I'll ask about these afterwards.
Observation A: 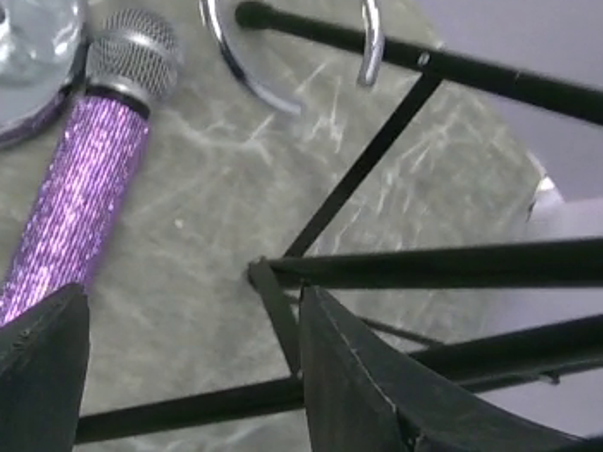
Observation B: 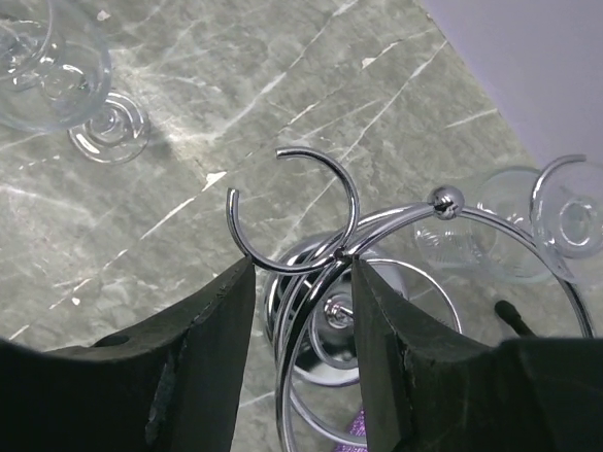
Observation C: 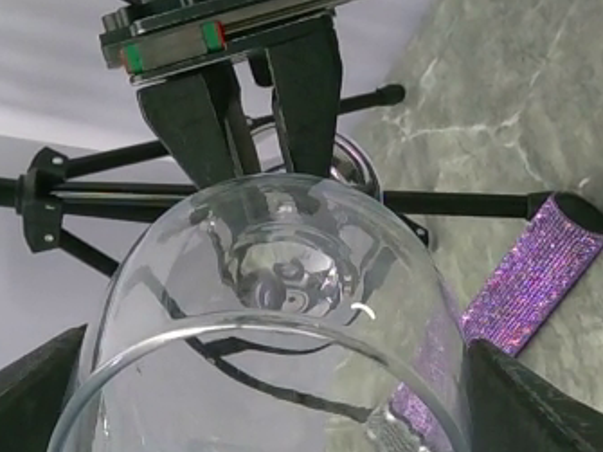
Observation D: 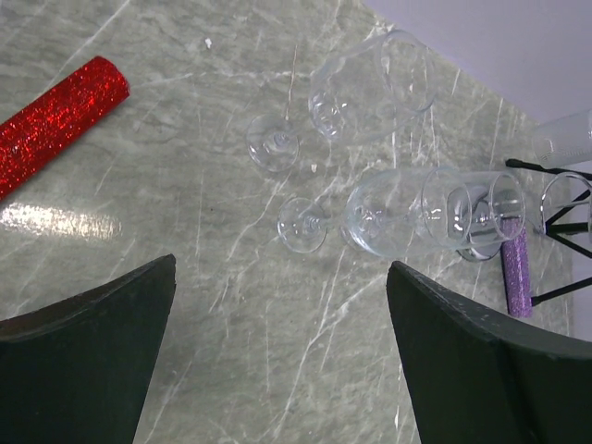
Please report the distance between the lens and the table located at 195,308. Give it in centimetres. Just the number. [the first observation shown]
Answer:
38.9
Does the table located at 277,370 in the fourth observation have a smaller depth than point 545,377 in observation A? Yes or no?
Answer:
no
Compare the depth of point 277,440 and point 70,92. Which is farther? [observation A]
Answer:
point 277,440
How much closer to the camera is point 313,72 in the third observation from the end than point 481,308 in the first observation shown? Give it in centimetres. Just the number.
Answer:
16.7
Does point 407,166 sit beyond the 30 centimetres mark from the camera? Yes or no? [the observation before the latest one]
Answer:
yes
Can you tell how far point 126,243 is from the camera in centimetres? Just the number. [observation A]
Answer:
36.4
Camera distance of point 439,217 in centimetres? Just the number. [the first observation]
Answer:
53.6
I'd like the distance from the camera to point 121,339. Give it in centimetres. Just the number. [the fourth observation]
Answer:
10.4
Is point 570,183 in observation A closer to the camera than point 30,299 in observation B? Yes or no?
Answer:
no
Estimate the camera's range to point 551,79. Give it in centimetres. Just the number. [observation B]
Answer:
36.4
